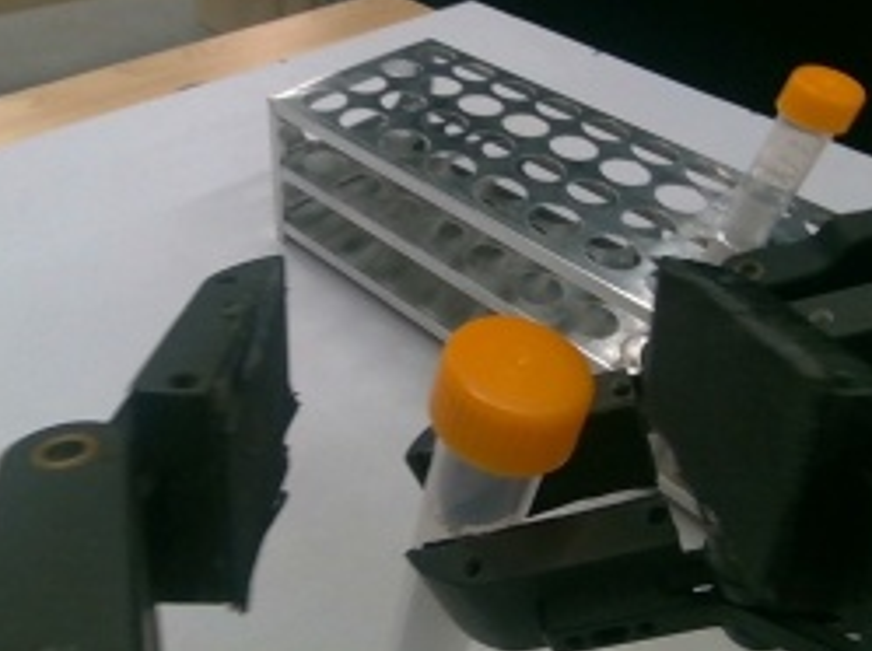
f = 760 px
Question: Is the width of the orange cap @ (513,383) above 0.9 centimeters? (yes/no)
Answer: Yes.

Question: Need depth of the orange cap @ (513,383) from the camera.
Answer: 10.5 centimeters.

